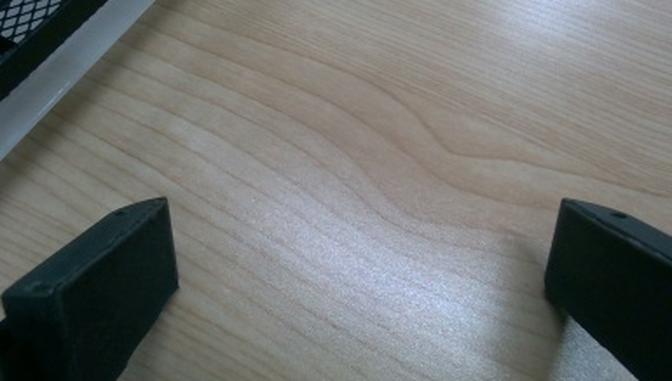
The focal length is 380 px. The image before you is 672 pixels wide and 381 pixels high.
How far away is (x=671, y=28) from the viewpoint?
0.136 m

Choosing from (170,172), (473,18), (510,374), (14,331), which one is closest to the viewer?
(14,331)

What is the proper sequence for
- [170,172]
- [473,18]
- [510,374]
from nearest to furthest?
[510,374]
[170,172]
[473,18]

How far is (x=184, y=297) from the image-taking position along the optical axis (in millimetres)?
100

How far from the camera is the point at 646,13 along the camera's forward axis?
13.9 cm

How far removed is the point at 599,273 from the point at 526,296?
3.0 centimetres

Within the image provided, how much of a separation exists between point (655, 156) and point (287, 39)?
123mm

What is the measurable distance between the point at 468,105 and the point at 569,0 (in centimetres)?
6.5

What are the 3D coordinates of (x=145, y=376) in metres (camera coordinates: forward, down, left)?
(0.088, 0.044, 0.045)

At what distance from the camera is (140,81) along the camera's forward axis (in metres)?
0.127

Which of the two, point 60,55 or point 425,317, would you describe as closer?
point 425,317

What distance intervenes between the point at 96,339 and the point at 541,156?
120 mm

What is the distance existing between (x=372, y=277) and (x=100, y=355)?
0.064 meters

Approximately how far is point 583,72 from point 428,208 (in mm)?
75

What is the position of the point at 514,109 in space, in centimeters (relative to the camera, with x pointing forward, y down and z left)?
(12.2, -2.6, -5.7)

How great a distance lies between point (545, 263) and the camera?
103mm

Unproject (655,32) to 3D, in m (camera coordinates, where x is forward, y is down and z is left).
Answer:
(0.136, -0.056, -0.112)

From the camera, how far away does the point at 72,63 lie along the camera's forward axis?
121 millimetres

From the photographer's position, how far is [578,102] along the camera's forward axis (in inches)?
4.86

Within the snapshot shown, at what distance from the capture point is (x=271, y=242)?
0.346ft

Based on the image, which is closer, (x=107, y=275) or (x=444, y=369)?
(x=107, y=275)

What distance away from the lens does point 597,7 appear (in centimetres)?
14.1

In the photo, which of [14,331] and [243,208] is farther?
[243,208]
